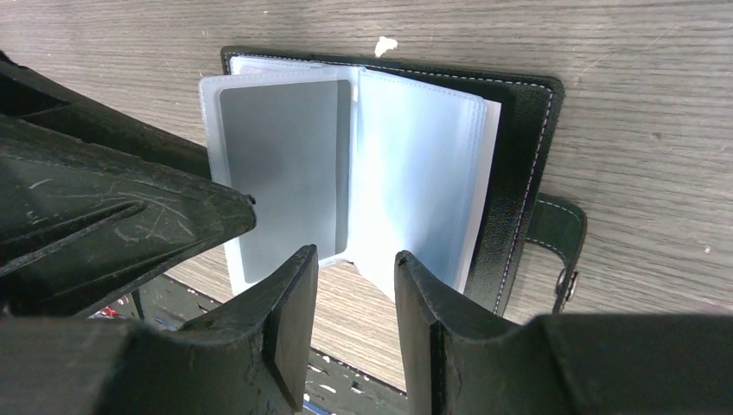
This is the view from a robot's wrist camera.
The 3D distance between point (450, 256) and point (351, 168) comes to 60 mm.
Of point (487, 374) and point (257, 139), the camera is farther from point (257, 139).
The camera's distance to point (351, 168) is greater than its distance to point (622, 35) by 56 mm.
